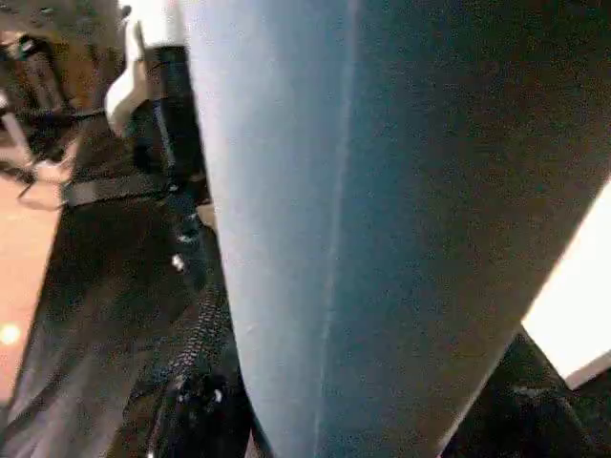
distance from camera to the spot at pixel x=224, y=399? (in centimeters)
7.2 cm, roughly.
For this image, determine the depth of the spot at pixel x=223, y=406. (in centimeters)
The camera is 7.2 cm from the spot at pixel x=223, y=406.
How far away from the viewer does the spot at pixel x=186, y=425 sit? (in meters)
It's about 0.064 m away.
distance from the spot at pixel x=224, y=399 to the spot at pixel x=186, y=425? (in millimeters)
Roughly 10 mm.
